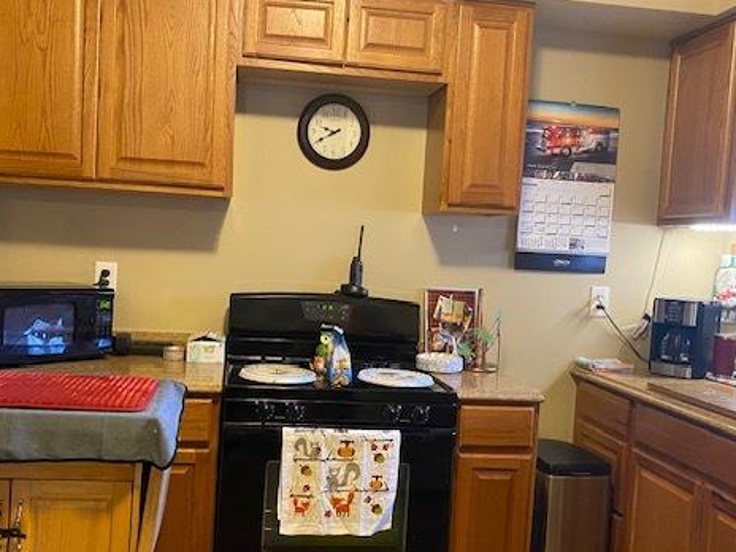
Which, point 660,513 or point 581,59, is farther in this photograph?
point 581,59

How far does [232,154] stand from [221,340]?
2.15 feet

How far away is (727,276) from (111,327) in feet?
7.96

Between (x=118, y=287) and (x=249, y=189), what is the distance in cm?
63

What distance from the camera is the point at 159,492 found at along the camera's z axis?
1.85 m

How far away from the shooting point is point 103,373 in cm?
234

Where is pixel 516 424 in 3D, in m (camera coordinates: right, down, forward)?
(0.49, 0.49, 2.53)

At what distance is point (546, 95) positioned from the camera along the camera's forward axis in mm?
3125

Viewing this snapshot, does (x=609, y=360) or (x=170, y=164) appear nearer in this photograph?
(x=170, y=164)

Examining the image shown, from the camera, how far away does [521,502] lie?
2.54m

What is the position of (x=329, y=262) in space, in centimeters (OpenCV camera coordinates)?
(-15, -5, 300)

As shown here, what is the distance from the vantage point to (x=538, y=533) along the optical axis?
2684 millimetres

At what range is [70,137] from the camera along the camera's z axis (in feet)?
8.33

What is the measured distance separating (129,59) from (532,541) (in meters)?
2.17

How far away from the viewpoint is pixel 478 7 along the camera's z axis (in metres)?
2.74

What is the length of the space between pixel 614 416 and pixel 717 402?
0.48 meters

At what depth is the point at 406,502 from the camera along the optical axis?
2.41 m

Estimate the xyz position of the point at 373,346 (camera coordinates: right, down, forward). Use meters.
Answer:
(0.02, 0.27, 2.88)

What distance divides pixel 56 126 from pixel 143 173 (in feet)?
1.04

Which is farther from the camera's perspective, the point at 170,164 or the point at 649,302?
the point at 649,302

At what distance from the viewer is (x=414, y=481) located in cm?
242
